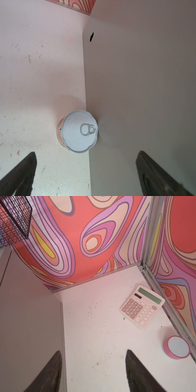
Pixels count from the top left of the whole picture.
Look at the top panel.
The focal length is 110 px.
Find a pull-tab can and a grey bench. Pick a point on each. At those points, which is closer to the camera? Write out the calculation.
Pull-tab can: at (78, 133), depth ≈ 20.7 cm
Grey bench: at (166, 101), depth ≈ 11.3 cm
Depths: 11.3 < 20.7
Closer to the camera: grey bench
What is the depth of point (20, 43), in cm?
27.8
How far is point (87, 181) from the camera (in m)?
0.244
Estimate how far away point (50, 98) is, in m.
0.267
